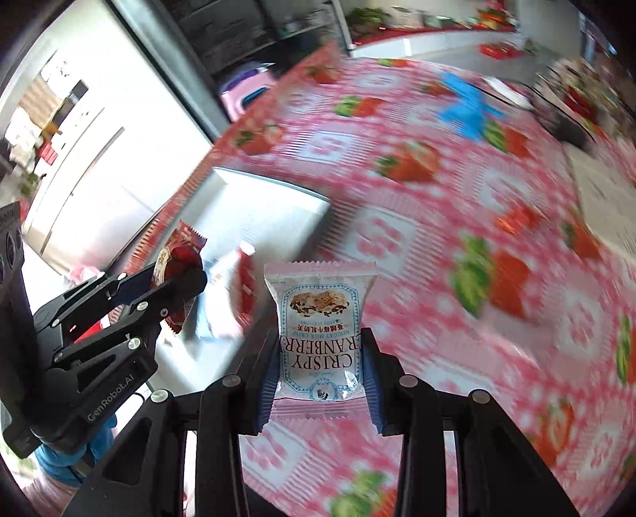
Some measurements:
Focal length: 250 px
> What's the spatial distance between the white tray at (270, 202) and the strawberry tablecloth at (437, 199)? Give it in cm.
19.2
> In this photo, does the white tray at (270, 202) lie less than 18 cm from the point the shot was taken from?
nope
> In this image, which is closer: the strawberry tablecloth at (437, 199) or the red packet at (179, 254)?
red packet
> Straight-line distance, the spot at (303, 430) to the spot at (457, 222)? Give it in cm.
25.0
